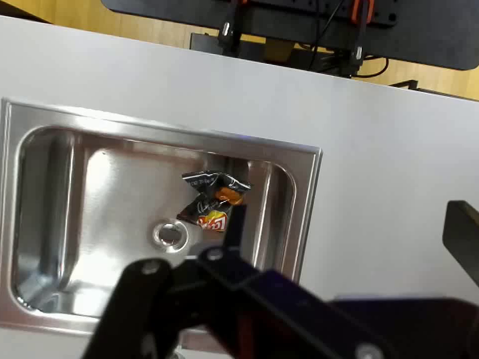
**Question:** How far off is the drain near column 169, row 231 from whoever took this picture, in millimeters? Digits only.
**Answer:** 678

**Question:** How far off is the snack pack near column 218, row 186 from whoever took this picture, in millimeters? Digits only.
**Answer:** 635

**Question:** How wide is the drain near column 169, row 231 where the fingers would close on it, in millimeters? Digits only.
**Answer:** 66

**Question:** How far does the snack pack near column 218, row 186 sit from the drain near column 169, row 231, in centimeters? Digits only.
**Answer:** 14

